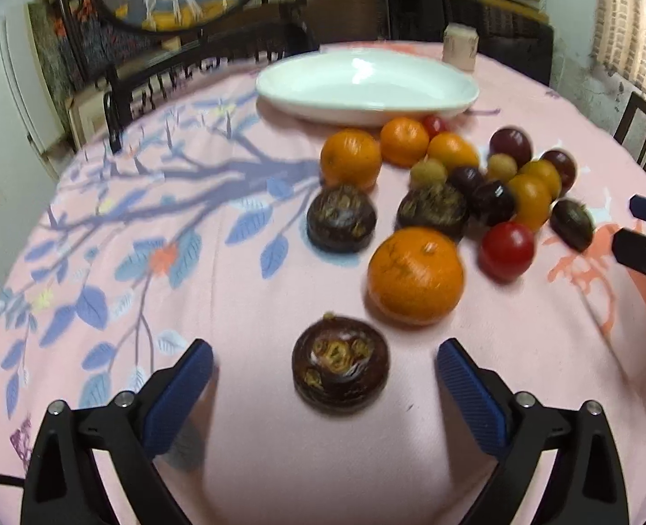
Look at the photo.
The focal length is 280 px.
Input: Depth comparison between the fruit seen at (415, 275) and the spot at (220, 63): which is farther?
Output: The spot at (220, 63) sits farther back.
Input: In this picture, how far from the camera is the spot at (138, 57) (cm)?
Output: I'd estimate 73.6 cm.
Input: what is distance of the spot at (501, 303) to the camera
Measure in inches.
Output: I'd say 4.9 in.
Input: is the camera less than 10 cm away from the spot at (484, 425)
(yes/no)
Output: Yes
